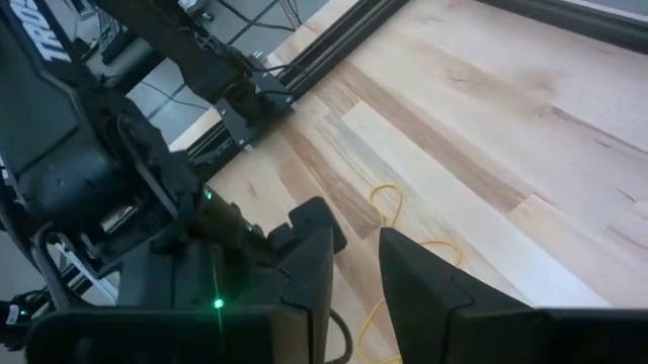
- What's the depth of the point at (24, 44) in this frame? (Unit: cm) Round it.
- Somewhere near 19 centimetres.
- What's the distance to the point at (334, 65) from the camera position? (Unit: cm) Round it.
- It's 57 centimetres away.
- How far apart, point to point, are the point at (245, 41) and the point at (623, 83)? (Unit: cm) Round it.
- Estimated: 263 centimetres.
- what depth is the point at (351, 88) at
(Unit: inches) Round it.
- The point at (351, 88) sits about 21 inches away.
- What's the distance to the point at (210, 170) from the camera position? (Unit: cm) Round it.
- 58 centimetres from the camera.
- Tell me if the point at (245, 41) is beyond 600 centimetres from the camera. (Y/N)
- N
